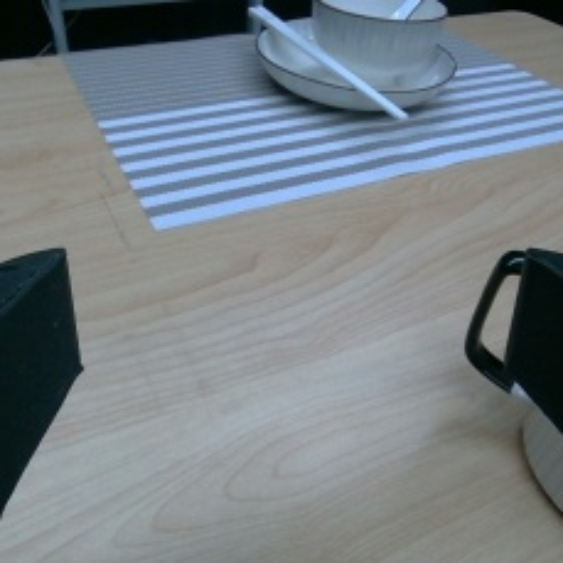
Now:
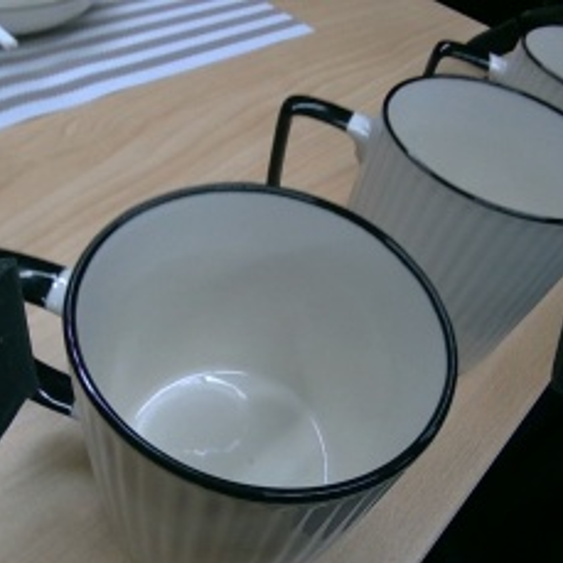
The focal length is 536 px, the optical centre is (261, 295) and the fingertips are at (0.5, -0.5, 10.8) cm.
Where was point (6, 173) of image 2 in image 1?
[392, 213]
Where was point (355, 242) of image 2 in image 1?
out of view
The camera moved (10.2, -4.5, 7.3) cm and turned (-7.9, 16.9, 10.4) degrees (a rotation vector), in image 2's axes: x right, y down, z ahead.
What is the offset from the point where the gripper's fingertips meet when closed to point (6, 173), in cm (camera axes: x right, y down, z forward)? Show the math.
Match in image 1: (392, 213)
Lens distortion: small
Without the rotation = (392, 213) rotated by (7.9, -16.9, -10.4) degrees = (210, 130)
Parallax in x = 210 − 6 = 204 px
Pixels from centre = 210 − 261 = -51 px
Depth = (focal length × move right − pixels from centre × move ahead) ÷ parallax = (536 × 10.2 − (-51) × 7.3) ÷ 204 = (5467.2 − (-372.3)) ÷ 204 = 5839.5 ÷ 204 = 28.6 cm
Right of the camera = (x − centre x) × depth ÷ focal length = (6 − 261) × 28.6 ÷ 536 = -13.6 cm
Down from the camera = (y − centre y) × depth ÷ focal length = (173 − 295) × 28.6 ÷ 536 = -6.5 cm
Offset = (right, down, depth) − fingertips = (-13.6, -6.5, 28.6) − (0.5, -0.5, 10.8) = (-14.1, -6.0, 17.8) cm
Between the fingers? no
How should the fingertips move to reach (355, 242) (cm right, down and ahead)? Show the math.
Match in image 1: out of view, so can't triangulate
Depth ≈ 14.9 cm
Right of the camera = (x − centre x) × depth ÷ focal length = (355 − 261) × 14.9 ÷ 536 = 2.6 cm
Down from the camera = (y − centre y) × depth ÷ focal length = (242 − 295) × 14.9 ÷ 536 = -1.5 cm
Offset = (right, down, depth) − fingertips = (2.6, -1.5, 14.9) − (0.5, -0.5, 10.8) = (2.1, -1.0, 4.1) cm
Between the fingers? no
